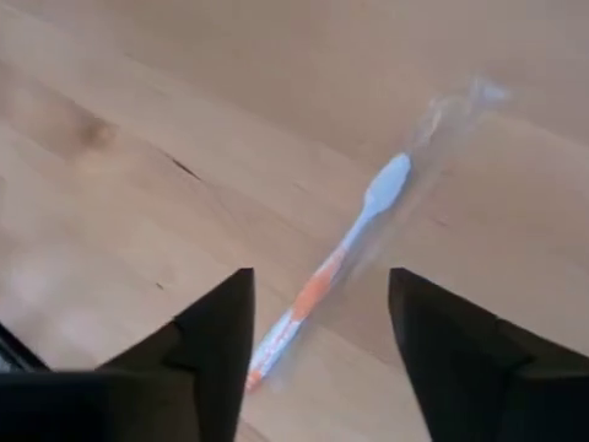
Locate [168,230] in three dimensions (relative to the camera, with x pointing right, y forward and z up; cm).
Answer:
(-8.6, 27.1, -0.6)

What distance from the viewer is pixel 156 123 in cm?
26.3

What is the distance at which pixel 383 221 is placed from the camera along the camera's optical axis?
0.21m

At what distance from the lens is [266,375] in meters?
0.25

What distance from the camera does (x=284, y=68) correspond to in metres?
0.22

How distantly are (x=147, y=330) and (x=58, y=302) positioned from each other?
102mm

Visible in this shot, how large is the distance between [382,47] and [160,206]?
0.17 metres

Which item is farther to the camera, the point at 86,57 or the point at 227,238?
the point at 86,57

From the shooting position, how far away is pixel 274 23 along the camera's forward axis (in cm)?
21.9

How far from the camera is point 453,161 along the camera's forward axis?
0.625ft

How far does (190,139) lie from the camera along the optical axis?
0.25 meters

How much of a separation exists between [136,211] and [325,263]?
5.70 inches

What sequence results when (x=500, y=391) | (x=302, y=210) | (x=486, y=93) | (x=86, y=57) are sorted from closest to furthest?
1. (x=500, y=391)
2. (x=486, y=93)
3. (x=302, y=210)
4. (x=86, y=57)

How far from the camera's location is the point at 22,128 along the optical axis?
324mm

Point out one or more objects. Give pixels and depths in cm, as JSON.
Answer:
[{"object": "toothbrush", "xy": [328, 276], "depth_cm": 22.6}]

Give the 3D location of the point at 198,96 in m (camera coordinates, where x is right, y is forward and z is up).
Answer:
(-0.060, 0.247, 0.078)

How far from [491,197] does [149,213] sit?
214 millimetres
